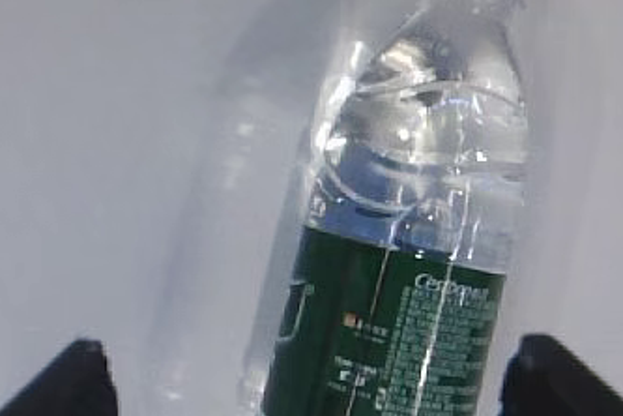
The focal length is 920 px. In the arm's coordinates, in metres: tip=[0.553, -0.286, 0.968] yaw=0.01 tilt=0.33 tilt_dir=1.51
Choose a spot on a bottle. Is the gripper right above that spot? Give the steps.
Bottle: at (405, 265)
Spot straight below the gripper: (282, 195)
Gap right in the image ≈ 0.031 m
Gap up in the image ≈ -0.010 m
Image right, in the arm's axes = (cos(yaw), sin(yaw)) = (cos(0.01), sin(0.01)) = (1.000, 0.010)
Image up, in the arm's axes = (-sin(yaw), cos(yaw)) = (-0.010, 1.000)
Move = gap right × image right + gap up × image up = 0.031 × (1.000, 0.010) + (-0.010) × (-0.010, 1.000) = (0.031, -0.010) m
Goal = tip + move = (0.553, -0.286) + (0.031, -0.010) = (0.584, -0.296) m
Length of the move = √(0.031² + (-0.010)²) = 0.033 m
Lined up (within 0.02 m)? 0.033 ≥ 0.02, so no
